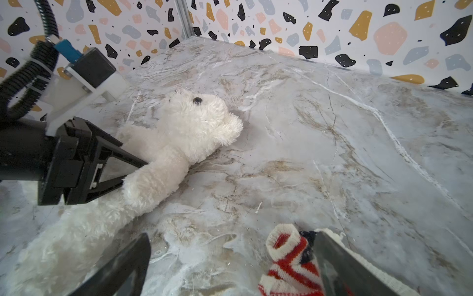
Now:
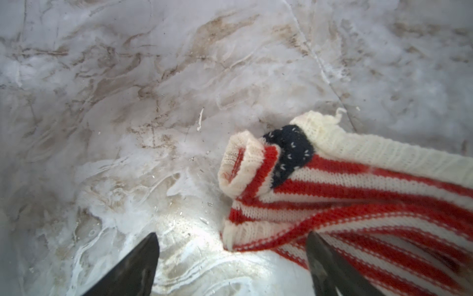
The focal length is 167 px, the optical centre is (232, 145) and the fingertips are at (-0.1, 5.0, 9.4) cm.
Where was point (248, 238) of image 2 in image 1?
[281, 289]
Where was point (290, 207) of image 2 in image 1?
[308, 282]
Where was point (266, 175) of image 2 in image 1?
[298, 253]
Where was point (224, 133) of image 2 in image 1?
[272, 221]
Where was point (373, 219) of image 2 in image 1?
out of view
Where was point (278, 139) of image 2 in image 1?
[306, 237]
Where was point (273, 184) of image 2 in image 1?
[301, 261]
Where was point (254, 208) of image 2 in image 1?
[286, 273]
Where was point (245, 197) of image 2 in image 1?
[284, 261]
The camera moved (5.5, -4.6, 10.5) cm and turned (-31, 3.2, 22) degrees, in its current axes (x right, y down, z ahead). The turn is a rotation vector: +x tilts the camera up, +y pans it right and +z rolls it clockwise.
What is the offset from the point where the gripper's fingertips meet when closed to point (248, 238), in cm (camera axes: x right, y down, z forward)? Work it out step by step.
Match in image 1: (281, 289)
Lens distortion: small
With the camera's turn undone = (281, 289) rotated by (31, -3.2, -22) degrees = (286, 155)
Disparity in y = 155 − 238 = -83 px
Pixels from centre = 155 − 145 = 10 px
Depth = (focal length × move down − pixels from centre × move ahead) / disparity = (167 × (-4.6) − 10 × 10.5) / (-83) = (-768.2 − 105) / (-83) = -873.2 / (-83) = 10.5 cm
Right of the camera ≈ 1.0 cm
Down from the camera ≈ 5.4 cm
Offset = (right, down, depth) − fingertips = (1.0, 5.4, 10.5) − (-0.1, 5.0, 9.4) = (1.1, 0.4, 1.1) cm
Between the fingers? maybe
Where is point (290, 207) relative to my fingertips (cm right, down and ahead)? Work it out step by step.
Match in image 1: (308, 282)
Lens distortion: small, but non-square pixels can throw off triangulation
Depth by eye ≈ 11.1 cm
Right of the camera ≈ 3.8 cm
Down from the camera ≈ 3.8 cm
Offset = (right, down, depth) − fingertips = (3.8, 3.8, 11.1) − (-0.1, 5.0, 9.4) = (3.9, -1.2, 1.7) cm
Between the fingers? no
